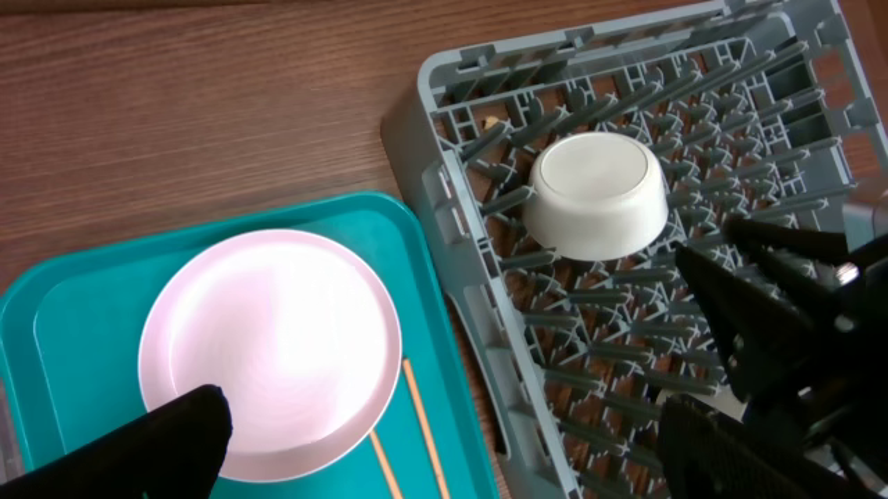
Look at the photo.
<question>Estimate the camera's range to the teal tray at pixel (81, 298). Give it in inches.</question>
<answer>Depth: 12.5 inches.</answer>
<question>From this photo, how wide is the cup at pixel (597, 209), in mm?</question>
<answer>Around 101 millimetres, I'd say.</answer>
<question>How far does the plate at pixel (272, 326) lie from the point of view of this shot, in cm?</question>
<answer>The plate at pixel (272, 326) sits about 35.3 centimetres away.</answer>
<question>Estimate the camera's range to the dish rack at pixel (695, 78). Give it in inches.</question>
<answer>Looks like 18.7 inches.</answer>
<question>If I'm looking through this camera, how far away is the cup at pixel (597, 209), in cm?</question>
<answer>34.6 centimetres from the camera.</answer>
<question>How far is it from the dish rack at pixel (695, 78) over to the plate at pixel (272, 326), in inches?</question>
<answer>I'd say 19.1 inches.</answer>
